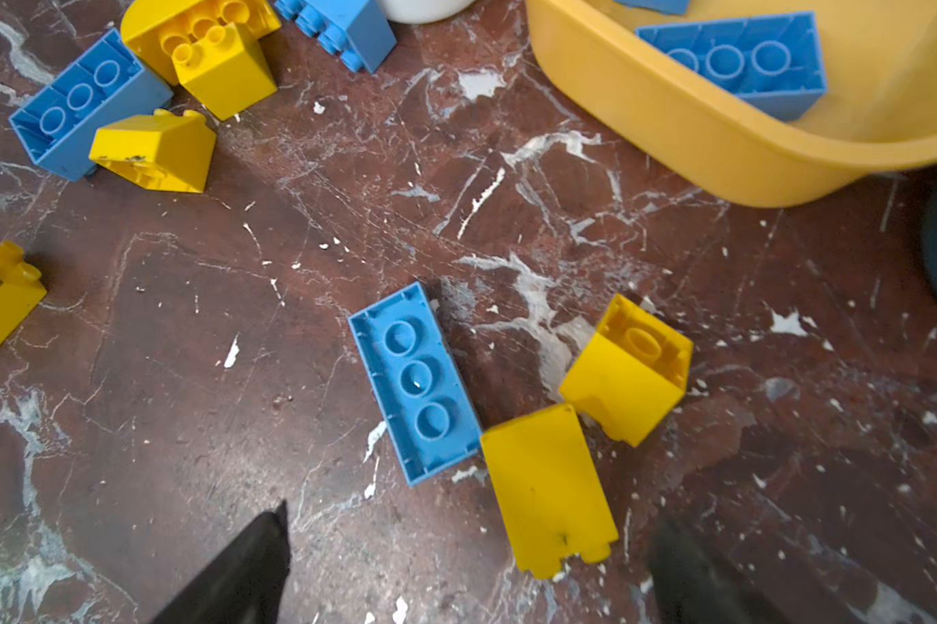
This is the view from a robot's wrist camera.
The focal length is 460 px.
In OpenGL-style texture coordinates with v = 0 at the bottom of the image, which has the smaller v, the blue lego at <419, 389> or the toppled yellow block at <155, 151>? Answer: The blue lego.
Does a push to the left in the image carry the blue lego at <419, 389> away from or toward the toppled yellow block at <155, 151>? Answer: Toward.
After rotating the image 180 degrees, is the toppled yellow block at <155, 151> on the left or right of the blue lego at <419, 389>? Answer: Right.
